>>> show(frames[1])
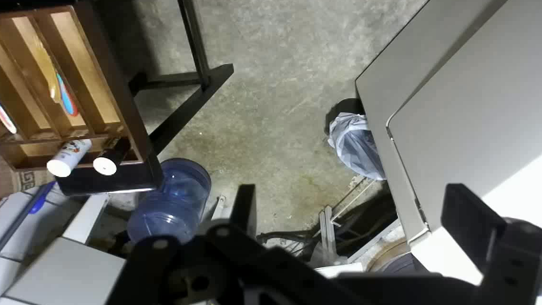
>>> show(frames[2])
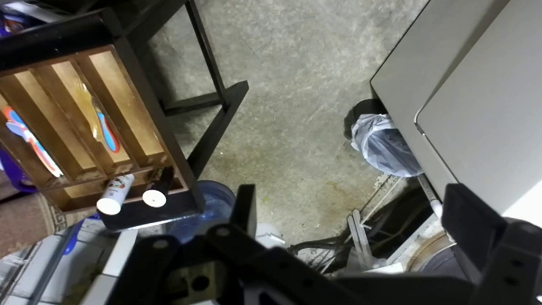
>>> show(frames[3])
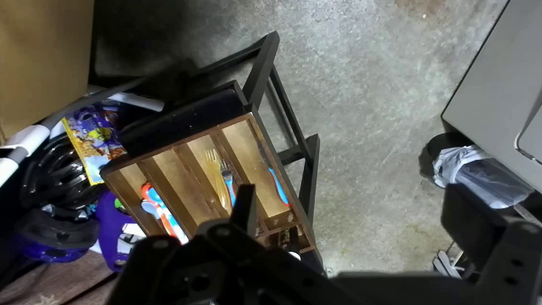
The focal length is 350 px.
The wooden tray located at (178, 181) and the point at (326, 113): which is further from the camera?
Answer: point at (326, 113)
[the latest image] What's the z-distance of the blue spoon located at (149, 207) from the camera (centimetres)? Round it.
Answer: 68
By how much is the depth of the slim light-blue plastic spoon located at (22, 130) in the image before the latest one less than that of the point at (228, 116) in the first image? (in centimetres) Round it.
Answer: 82
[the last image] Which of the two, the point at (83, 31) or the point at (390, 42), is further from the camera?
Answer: point at (390, 42)
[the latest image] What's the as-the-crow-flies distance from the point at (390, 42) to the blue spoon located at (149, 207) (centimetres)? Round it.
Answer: 99
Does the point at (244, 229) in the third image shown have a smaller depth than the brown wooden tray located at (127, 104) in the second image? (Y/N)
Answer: Y
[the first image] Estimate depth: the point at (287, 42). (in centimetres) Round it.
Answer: 131
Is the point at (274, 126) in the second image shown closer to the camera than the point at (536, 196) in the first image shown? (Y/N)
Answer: N
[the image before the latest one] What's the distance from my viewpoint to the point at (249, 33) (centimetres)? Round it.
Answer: 128
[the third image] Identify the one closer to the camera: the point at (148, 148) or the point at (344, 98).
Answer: point at (148, 148)
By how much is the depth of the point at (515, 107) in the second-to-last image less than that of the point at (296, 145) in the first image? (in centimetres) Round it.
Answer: 86
